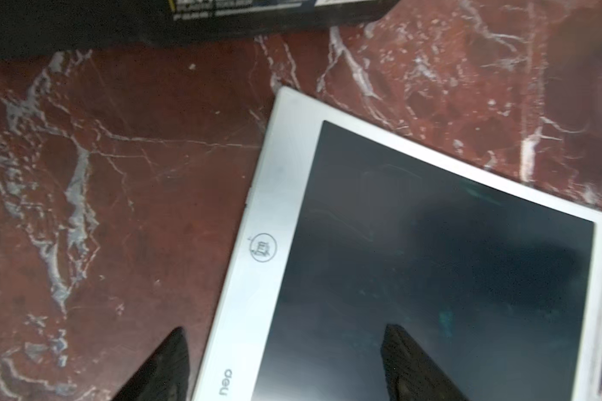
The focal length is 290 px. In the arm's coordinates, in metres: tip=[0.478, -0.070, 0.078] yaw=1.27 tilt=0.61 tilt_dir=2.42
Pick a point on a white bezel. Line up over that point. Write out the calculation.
White bezel: pixel (239, 331)
Where the gripper would land: (257, 290)
Error right in the picture ≈ -0.009 m
Error up in the picture ≈ -0.018 m
Picture right, in the arm's axes = (cos(yaw), sin(yaw)) = (cos(1.27), sin(1.27)) = (0.296, 0.955)
Picture up, in the arm's axes = (-sin(yaw), cos(yaw)) = (-0.955, 0.296)
Move = error right × picture right + error up × picture up = -0.009 × (0.296, 0.955) + (-0.018) × (-0.955, 0.296) = (0.015, -0.014) m
Target = tip + move = (0.478, -0.070) + (0.015, -0.014) = (0.493, -0.084) m
Length of the move = √(0.015² + (-0.014)²) = 0.021 m
Lined up to begin with (within 0.02 m)? 0.021 ≥ 0.02, so no
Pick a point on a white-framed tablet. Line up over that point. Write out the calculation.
White-framed tablet: pixel (383, 233)
Where the gripper would land: (257, 290)
Error right in the picture ≈ 0.071 m
Error up in the picture ≈ 0.025 m
Picture right, in the arm's axes = (cos(yaw), sin(yaw)) = (cos(1.27), sin(1.27)) = (0.296, 0.955)
Picture up, in the arm's axes = (-sin(yaw), cos(yaw)) = (-0.955, 0.296)
Move = error right × picture right + error up × picture up = 0.071 × (0.296, 0.955) + 0.025 × (-0.955, 0.296) = (-0.003, 0.075) m
Target = tip + move = (0.478, -0.070) + (-0.003, 0.075) = (0.475, 0.005) m
Length of the move = √((-0.003)² + 0.075²) = 0.075 m
Lined up to begin with (within 0.02 m)? 0.075 ≥ 0.02, so no
